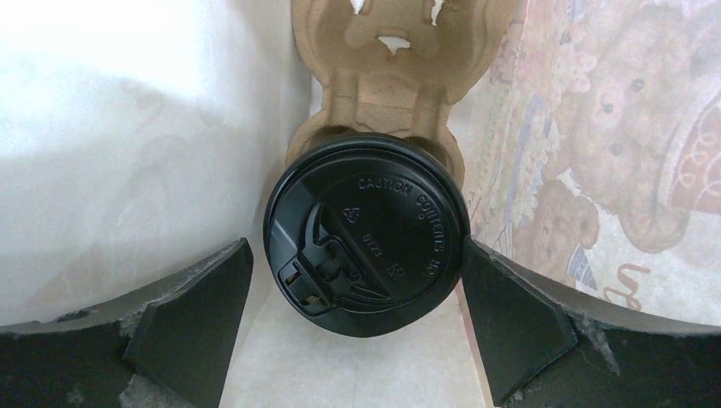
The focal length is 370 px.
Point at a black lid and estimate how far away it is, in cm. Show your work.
Location: (366, 229)
Edge pixels: (272, 270), (462, 198)
Apparent size = sqrt((462 - 272)^2 + (270 - 198)^2) = 203 px
Actual size: about 8.4 cm
Distance from the camera = focal length * actual size / apparent size = 370 * 8.4 / 203 = 15.3 cm
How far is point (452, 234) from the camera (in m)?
0.144
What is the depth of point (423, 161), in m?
0.140
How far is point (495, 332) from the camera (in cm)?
11.2
